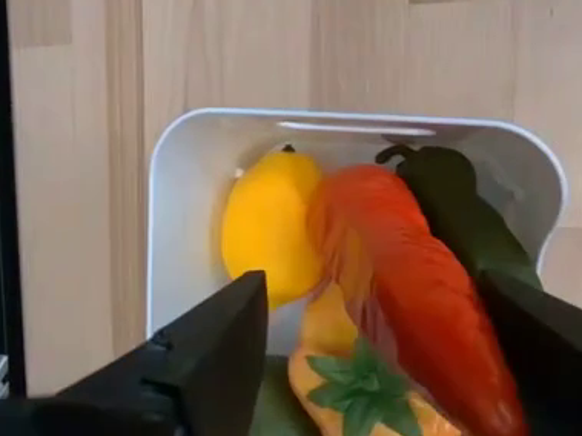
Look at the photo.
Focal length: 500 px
> How far away from the viewer does the surface at [495, 8] sit (inches)? No need to be exact.
8 in
> How far away from the viewer does the surface at [490, 114] sit (inches)? No need to be exact.
8 in
> How far away from the viewer does the surface at [558, 246] sit (inches)? No need to be exact.
8 in
> How far away from the viewer does the surface at [466, 42] sit (inches)? No need to be exact.
8 in
> How far away from the viewer does the surface at [135, 79] sit (inches)? No need to be exact.
11 in
> How far away from the viewer does the surface at [426, 5] sit (inches)? No need to be exact.
9 in
> Judging from the image, how far is the surface at [426, 5] from the surface at [558, 246] (inches)? No need to be exact.
5 in
